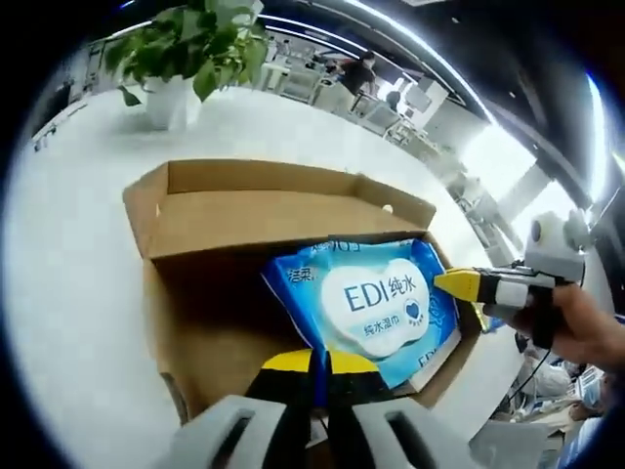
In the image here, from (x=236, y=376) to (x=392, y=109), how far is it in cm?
259.4

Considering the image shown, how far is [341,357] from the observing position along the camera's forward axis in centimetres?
9.7

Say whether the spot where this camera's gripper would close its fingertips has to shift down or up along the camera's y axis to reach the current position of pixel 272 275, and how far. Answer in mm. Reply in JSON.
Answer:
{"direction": "up", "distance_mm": 38}

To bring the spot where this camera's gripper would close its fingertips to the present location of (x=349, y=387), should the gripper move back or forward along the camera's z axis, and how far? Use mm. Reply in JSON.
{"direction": "back", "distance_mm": 54}

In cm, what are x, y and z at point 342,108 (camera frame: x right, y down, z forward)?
(26.7, -190.0, 218.5)

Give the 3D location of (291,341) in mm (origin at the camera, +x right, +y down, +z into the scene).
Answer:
(-28, 81, 178)

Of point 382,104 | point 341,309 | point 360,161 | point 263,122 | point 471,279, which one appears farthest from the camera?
point 382,104

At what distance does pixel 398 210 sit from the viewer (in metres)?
0.281

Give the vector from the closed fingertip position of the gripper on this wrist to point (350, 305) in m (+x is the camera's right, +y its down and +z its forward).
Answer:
(0.021, -0.018, 0.004)

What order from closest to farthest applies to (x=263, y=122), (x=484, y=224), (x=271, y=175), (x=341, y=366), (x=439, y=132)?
(x=341, y=366) → (x=271, y=175) → (x=263, y=122) → (x=484, y=224) → (x=439, y=132)

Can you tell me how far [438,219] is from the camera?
561 millimetres

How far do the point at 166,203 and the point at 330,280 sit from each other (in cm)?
16.8

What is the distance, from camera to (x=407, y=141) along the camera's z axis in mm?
3276

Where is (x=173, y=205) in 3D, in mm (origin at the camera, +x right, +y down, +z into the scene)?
(-137, -45, 149)

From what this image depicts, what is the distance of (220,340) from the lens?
0.149 m

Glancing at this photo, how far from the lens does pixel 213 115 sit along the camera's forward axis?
1.226 feet

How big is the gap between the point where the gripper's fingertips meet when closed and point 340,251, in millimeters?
61

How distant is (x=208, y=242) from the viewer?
4.34 inches

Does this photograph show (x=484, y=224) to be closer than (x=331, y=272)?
No

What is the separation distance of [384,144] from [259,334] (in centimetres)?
95.4

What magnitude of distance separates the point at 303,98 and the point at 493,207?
10.559ft

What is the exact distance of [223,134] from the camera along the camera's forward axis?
33.7cm

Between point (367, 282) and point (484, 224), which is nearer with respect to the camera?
point (367, 282)

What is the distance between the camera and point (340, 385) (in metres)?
0.072

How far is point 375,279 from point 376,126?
2482mm

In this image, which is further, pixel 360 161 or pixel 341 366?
pixel 360 161

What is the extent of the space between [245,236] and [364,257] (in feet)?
0.299
